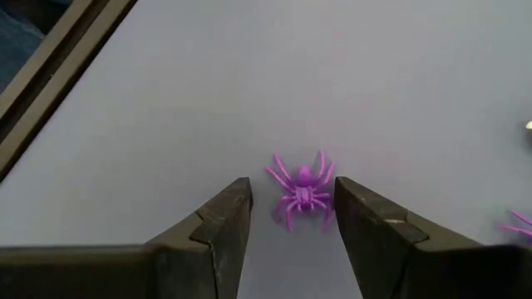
<question>pointing at the small purple plastic spider @ 302,190: required horizontal and vertical move
Measure in centimeters. Tell me briefly.</question>
<answer>About 0.4 cm right and 0.5 cm up.</answer>
